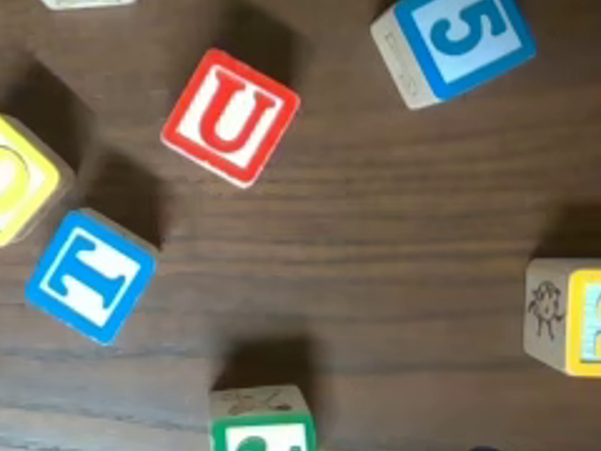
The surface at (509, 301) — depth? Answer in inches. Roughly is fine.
11in
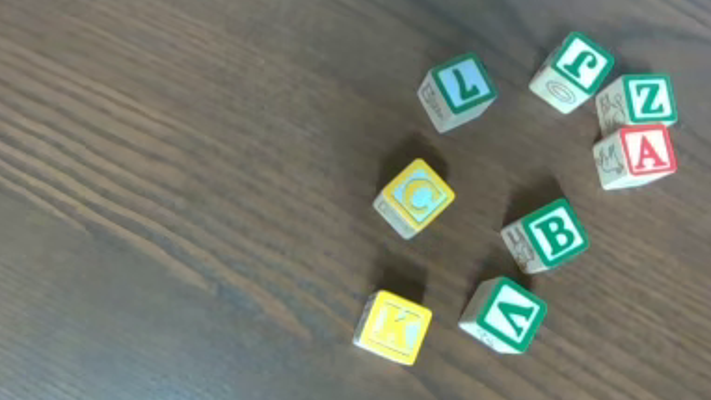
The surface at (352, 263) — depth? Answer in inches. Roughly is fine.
13in
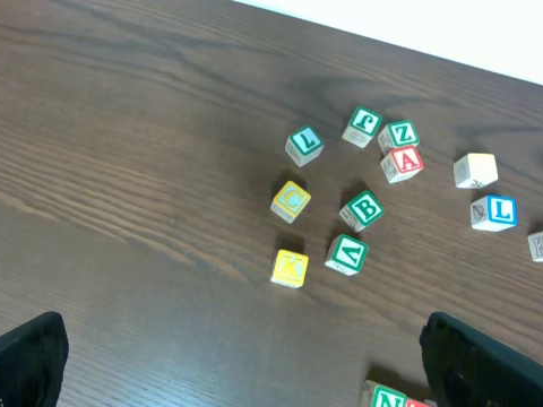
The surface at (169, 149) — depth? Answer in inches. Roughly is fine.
17in
